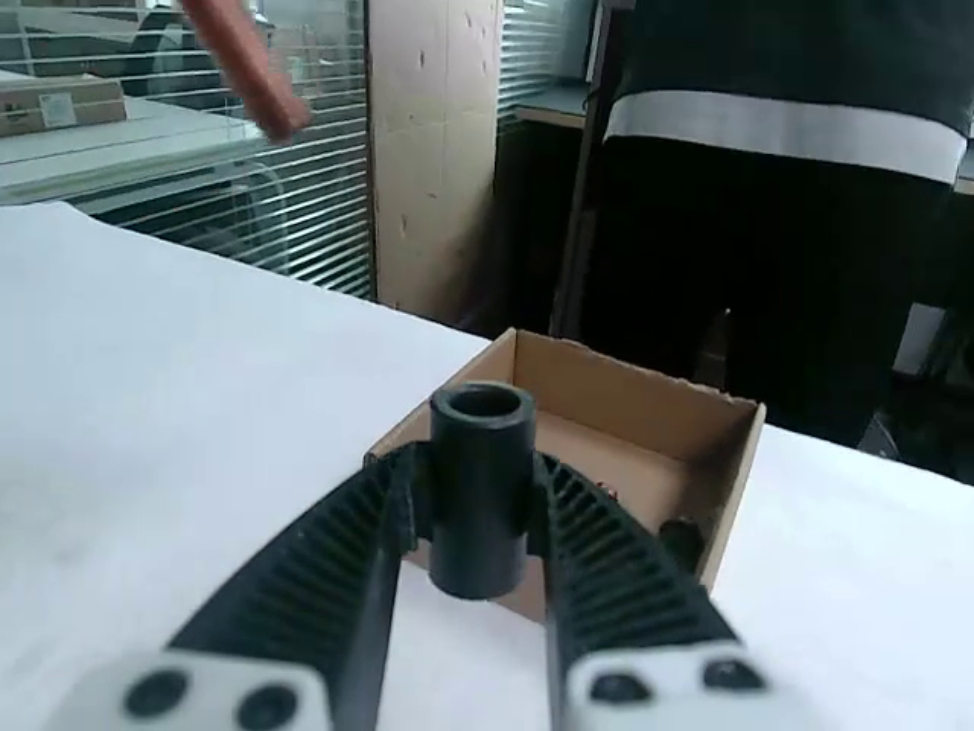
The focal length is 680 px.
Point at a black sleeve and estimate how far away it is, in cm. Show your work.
Position in the image: (481, 488)
Edges: (483, 383), (483, 599)
Apparent span = 599 − 383 = 216 px
Real span ≈ 4.2 cm
Depth = focal length × real span ÷ apparent span = 680 × 4.2 ÷ 216 = 13.2 cm
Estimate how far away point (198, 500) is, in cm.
34.0
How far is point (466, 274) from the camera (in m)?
1.481
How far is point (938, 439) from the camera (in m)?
1.631
